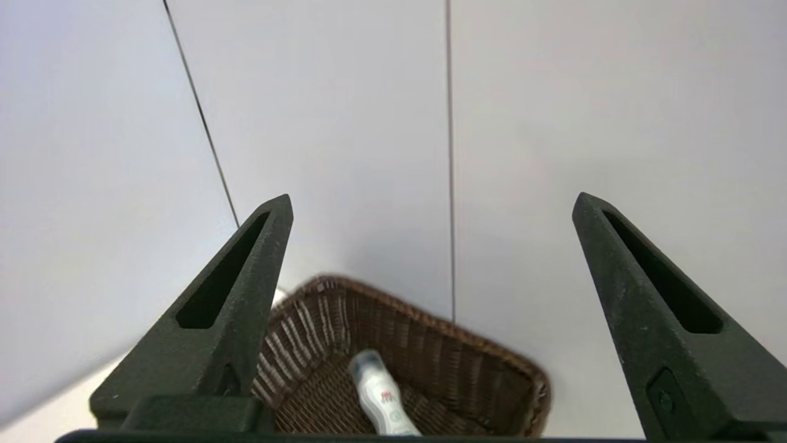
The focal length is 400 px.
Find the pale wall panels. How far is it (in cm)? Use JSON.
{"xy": [516, 123], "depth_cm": 27.4}
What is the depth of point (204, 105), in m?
0.529
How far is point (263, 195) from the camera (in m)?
0.548
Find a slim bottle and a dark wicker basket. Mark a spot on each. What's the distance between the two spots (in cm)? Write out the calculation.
Slim bottle: at (384, 394), depth ≈ 40.7 cm
Dark wicker basket: at (455, 363), depth ≈ 41.3 cm
Difference across the image ≈ 7.9 cm
Depth difference = 41.3 − 40.7 = 0.6 cm
Straight-line distance = √(difference across the image² + depth difference²) = √(7.9² + 0.6²) = 7.9 cm
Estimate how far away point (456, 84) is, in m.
0.289
